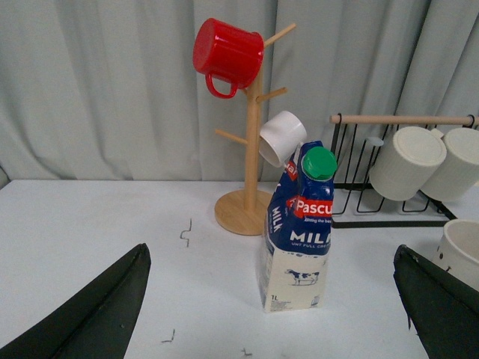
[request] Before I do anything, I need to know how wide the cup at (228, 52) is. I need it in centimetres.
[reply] 8.9 cm
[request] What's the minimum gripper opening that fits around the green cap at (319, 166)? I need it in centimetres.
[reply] 3.2 cm
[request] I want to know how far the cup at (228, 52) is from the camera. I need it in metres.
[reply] 0.355 m
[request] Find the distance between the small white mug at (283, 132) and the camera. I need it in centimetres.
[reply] 46.7 cm
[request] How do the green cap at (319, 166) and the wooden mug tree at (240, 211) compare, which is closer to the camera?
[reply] the green cap
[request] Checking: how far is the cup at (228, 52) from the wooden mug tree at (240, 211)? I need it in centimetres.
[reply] 26.8 cm
